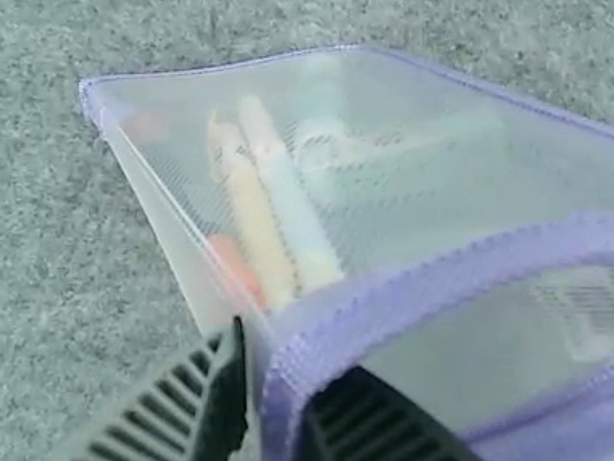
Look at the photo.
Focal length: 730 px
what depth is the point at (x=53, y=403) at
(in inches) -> Around 10.4 in.
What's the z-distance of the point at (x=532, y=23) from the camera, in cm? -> Roughly 33.6 cm from the viewpoint.
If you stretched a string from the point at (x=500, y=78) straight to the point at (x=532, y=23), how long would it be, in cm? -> About 3.3 cm apart.
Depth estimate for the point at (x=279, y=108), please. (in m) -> Around 0.262 m.
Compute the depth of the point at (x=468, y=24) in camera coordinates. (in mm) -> It's about 328 mm away.
